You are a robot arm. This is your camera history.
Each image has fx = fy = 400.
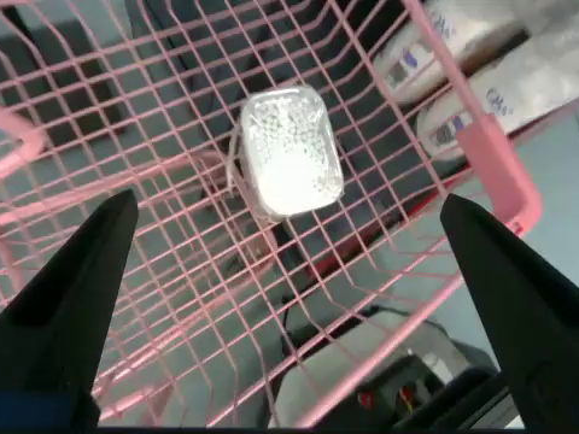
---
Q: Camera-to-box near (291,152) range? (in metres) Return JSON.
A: {"result_m": 0.294}
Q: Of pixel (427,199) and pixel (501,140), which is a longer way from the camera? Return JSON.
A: {"result": "pixel (427,199)"}
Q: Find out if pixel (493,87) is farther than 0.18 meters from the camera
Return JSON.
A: {"result": true}
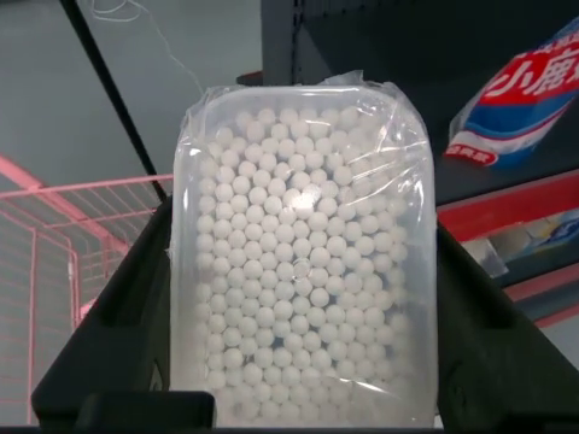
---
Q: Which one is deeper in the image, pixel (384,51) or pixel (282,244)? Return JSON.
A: {"result": "pixel (384,51)"}
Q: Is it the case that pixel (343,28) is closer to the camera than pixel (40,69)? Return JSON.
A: {"result": true}
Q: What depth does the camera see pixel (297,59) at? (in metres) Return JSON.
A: {"result_m": 0.544}
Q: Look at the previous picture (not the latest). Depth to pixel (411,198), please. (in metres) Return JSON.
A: {"result_m": 0.500}
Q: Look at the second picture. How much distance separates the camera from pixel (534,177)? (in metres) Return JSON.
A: {"result_m": 0.385}
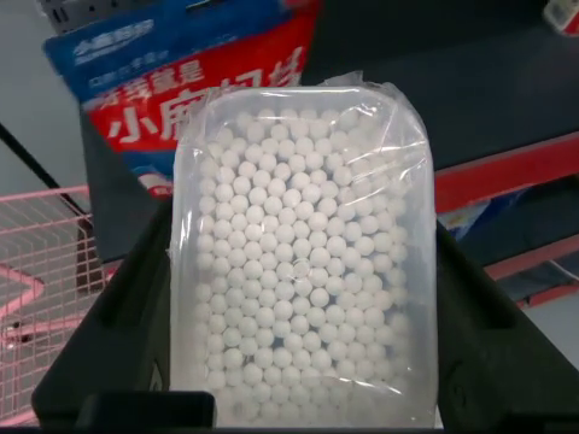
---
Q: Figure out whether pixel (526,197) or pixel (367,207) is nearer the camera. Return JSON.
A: {"result": "pixel (367,207)"}
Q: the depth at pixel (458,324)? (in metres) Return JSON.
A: {"result_m": 0.096}
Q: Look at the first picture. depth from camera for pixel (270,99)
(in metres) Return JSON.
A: {"result_m": 0.297}
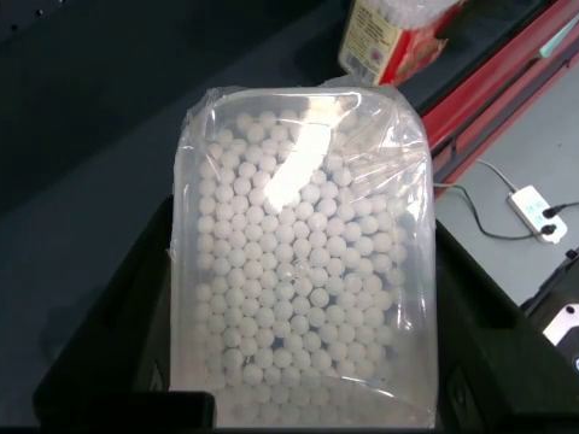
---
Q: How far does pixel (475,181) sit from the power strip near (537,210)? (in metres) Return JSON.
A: {"result_m": 0.200}
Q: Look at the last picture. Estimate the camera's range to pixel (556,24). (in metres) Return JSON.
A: {"result_m": 0.419}
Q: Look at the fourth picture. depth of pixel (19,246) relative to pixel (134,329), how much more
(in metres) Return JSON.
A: {"result_m": 0.193}
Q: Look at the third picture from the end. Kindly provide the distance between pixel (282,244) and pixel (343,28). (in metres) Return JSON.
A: {"result_m": 0.453}
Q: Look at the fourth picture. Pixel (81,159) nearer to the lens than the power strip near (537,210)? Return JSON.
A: {"result": true}
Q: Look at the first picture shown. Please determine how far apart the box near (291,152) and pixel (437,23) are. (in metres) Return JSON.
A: {"result_m": 0.229}
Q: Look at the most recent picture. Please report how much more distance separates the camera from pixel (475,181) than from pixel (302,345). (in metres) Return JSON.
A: {"result_m": 1.246}
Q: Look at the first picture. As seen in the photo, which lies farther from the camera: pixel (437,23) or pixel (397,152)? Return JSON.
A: {"result": "pixel (397,152)"}
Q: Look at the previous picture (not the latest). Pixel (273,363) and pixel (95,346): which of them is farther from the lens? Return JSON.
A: {"result": "pixel (273,363)"}
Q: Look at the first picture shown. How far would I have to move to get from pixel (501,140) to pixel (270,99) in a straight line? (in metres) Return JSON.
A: {"result_m": 0.165}
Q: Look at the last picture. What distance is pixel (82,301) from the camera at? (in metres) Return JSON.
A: {"result_m": 0.264}
